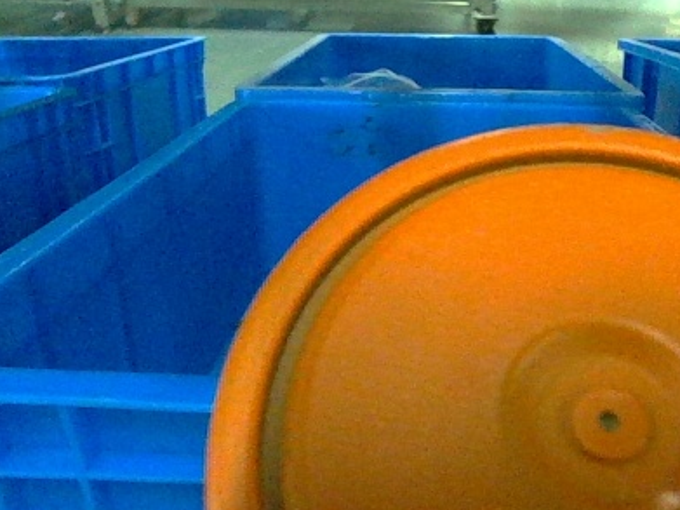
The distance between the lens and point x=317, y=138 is 584 millimetres.
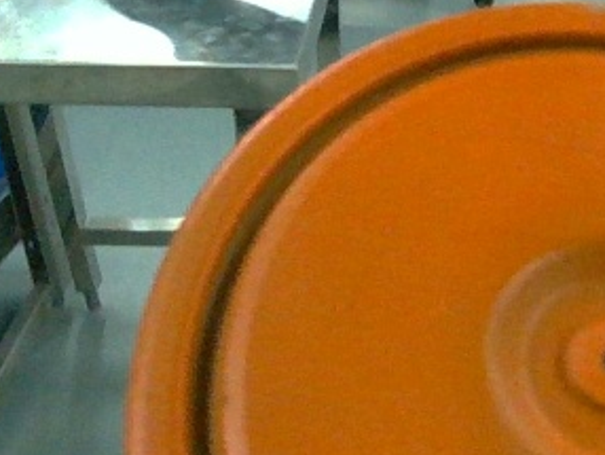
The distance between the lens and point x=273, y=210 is 94 millimetres.
